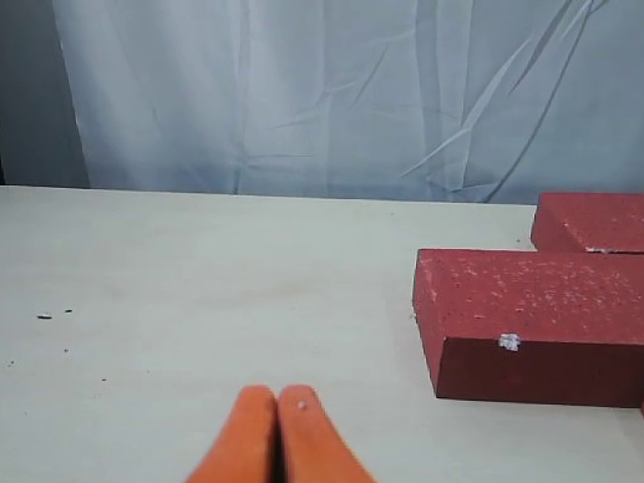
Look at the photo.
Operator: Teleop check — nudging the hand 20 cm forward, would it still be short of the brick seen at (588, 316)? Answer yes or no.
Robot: Yes.
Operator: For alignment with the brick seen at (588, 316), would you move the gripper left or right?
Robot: Right.
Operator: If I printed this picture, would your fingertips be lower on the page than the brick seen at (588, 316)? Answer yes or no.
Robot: Yes.
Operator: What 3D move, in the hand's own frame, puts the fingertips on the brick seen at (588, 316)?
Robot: Right: 20.2 cm; down: 9.5 cm; forward: 26.0 cm.
